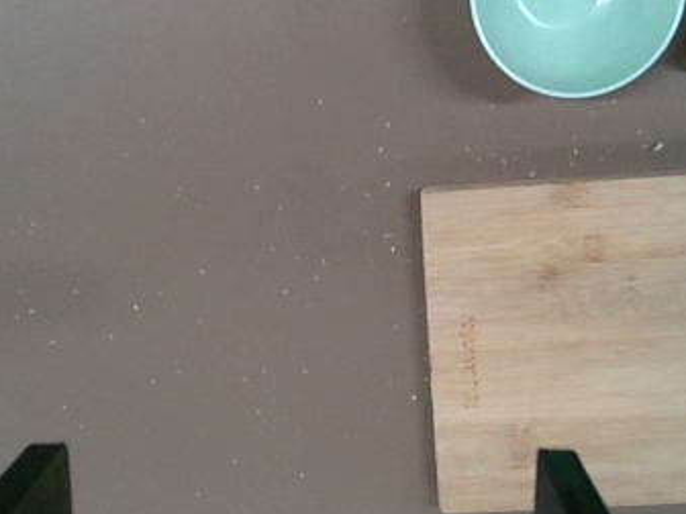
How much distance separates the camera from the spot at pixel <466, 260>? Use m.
0.515
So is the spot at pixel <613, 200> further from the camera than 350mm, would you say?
Yep.
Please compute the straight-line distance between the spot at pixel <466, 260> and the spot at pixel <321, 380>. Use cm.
13.6
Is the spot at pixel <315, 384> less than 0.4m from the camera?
Nope.
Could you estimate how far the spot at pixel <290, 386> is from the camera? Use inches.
22.4
